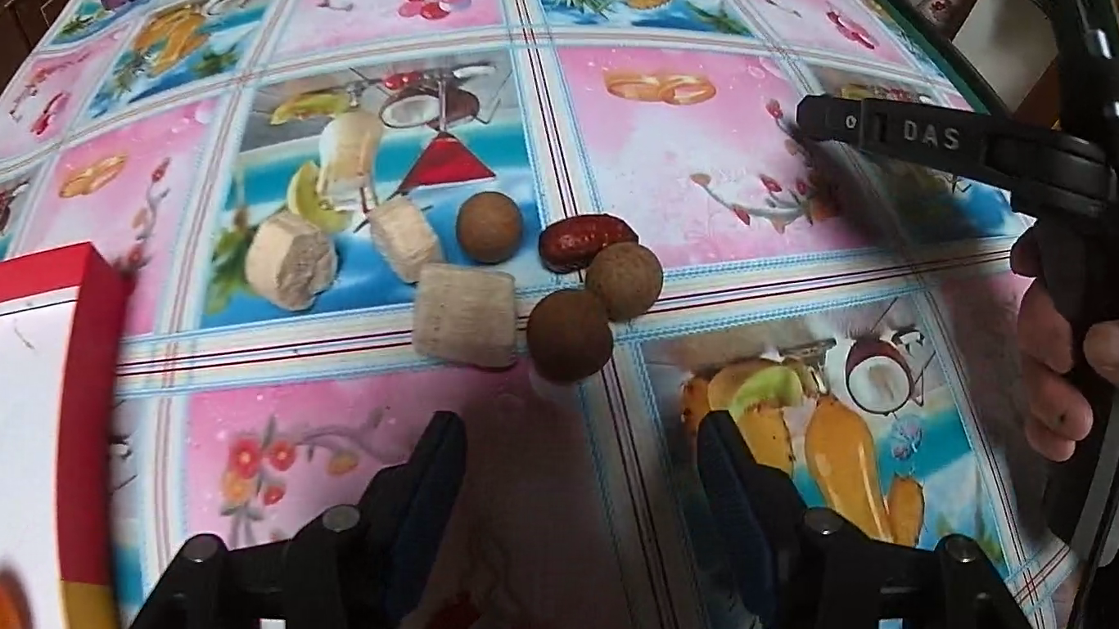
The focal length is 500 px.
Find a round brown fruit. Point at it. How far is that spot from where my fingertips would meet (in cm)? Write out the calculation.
Where the fingertips would meet: at (577, 428), depth ≈ 13.1 cm
Round brown fruit: at (568, 335), depth ≈ 12.7 cm
Forward = object depth − fingertip depth = 12.7 − 13.1 = -0.4 cm
Right of the fingertips ≈ -0.2 cm
Down from the fingertips ≈ -2.5 cm
Distance = √(forward² + right² + down²) = √((-0.4)² + (-0.2)² + (-2.5)²) = 2.5 cm
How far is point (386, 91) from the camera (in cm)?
19.2
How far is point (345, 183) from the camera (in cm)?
16.7
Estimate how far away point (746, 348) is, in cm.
15.4
